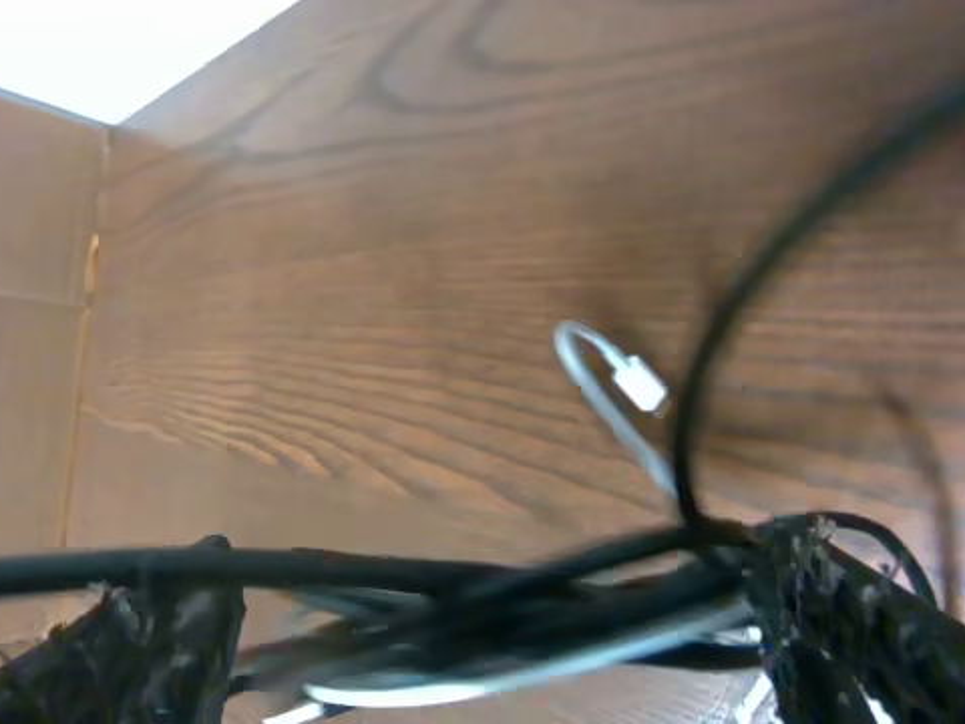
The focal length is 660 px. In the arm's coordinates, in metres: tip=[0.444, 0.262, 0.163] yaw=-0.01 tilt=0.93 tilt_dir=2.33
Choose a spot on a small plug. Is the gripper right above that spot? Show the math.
Small plug: pixel (644, 385)
Spot straight below the gripper: (825, 537)
Error right in the picture: about -0.062 m
Error up in the picture: about 0.057 m
Picture right, in the arm's axes = (cos(yaw), sin(yaw)) = (cos(-0.01), sin(-0.01)) = (1.000, -0.010)
Picture up, in the arm's axes = (-sin(yaw), cos(yaw)) = (0.010, 1.000)
Move = error right * picture right + error up * picture up = -0.062 * (1.000, -0.010) + 0.057 * (0.010, 1.000) = (-0.061, 0.058) m
Target = tip + move = (0.444, 0.262) + (-0.061, 0.058) = (0.383, 0.320) m
Length of the move = sqrt((-0.061)^2 + 0.058^2) = 0.084 m
Lined up (within 0.02 m)? 0.084 >= 0.02, so no
